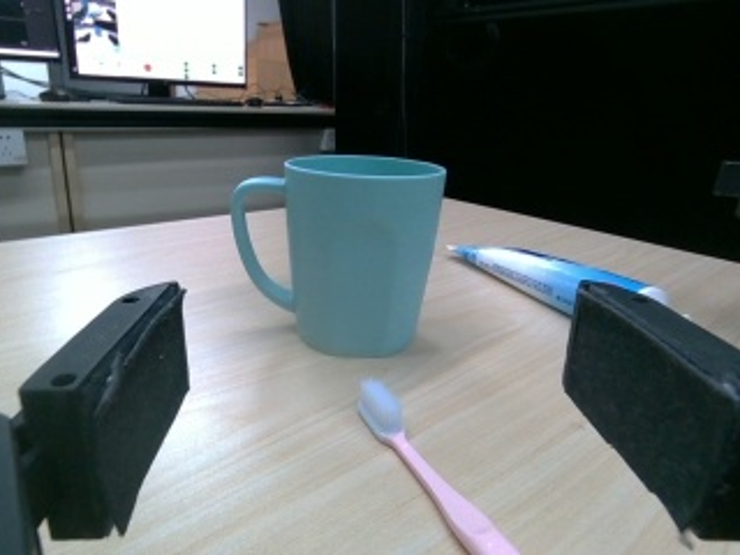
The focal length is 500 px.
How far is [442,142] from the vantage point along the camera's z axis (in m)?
1.637

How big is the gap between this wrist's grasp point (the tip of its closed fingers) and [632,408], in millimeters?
54

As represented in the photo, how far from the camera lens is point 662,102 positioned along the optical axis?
3.742ft

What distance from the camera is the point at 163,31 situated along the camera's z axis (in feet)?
5.253

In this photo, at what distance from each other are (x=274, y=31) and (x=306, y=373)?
2.363 meters

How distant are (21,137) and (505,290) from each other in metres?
1.290

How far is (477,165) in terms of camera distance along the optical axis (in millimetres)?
1549

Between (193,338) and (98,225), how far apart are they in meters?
1.326

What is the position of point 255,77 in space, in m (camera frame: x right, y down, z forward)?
(-0.521, -0.908, 2.238)

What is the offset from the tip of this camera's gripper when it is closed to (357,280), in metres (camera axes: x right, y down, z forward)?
(-0.007, -0.006, 0.144)

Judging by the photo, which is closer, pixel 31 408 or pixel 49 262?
pixel 31 408

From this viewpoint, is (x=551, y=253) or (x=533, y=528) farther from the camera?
(x=551, y=253)

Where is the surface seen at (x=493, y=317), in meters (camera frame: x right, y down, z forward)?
(0.083, 0.027, 0.348)

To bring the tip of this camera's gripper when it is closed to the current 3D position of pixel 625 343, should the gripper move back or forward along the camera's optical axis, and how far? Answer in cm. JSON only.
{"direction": "back", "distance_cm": 3.1}

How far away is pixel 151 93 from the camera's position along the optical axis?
67.02 inches

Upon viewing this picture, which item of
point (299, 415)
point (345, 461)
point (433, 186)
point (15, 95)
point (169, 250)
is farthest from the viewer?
point (15, 95)

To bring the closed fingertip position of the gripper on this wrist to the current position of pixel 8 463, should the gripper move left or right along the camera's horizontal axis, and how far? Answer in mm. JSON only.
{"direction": "left", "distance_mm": 39}

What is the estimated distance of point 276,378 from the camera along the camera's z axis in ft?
0.833

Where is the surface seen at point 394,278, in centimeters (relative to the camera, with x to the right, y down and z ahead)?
(1.2, 0.1, 26.2)

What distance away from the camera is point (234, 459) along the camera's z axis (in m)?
0.194

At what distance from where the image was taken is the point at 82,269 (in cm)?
37.6

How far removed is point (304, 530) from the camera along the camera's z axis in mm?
165

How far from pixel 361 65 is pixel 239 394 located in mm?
1441

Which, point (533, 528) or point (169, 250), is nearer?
point (533, 528)

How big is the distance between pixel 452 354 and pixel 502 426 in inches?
2.63

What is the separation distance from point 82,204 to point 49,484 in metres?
1.526

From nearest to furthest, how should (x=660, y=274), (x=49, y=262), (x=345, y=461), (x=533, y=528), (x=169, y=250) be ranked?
(x=533, y=528) → (x=345, y=461) → (x=49, y=262) → (x=169, y=250) → (x=660, y=274)
